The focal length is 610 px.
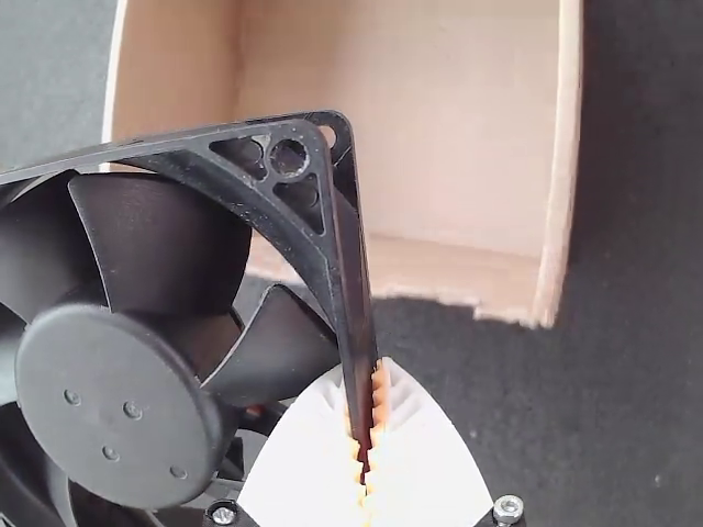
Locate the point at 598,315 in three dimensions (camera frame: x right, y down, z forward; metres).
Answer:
(0.103, 0.017, 0.243)

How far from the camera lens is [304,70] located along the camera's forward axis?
0.910ft

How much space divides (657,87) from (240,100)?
0.666 ft

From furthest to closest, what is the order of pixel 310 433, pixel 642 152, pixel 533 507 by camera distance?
1. pixel 533 507
2. pixel 642 152
3. pixel 310 433

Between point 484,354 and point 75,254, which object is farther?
point 484,354

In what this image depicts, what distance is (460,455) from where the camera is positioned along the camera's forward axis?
115mm

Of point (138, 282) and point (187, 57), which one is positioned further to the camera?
point (187, 57)

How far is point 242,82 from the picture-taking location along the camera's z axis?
11.46 inches

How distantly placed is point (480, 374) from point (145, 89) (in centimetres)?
19.1

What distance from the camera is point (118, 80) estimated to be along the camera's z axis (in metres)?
0.204

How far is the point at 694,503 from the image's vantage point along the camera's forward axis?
0.771 feet

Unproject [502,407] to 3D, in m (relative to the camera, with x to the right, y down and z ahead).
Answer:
(0.065, 0.060, 0.266)

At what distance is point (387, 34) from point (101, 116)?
0.606 feet

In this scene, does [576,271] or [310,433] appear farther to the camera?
[576,271]

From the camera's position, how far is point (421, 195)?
0.266 meters

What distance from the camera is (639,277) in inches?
9.19

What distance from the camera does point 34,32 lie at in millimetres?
347

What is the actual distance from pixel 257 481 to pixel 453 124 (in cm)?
19.0

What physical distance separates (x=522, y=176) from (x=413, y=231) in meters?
0.055

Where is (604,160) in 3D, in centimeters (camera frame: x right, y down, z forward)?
(10.3, -4.9, 23.2)

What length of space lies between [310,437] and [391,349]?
0.533ft

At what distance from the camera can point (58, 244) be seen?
0.434 feet

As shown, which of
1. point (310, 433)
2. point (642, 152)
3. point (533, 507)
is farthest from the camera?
point (533, 507)
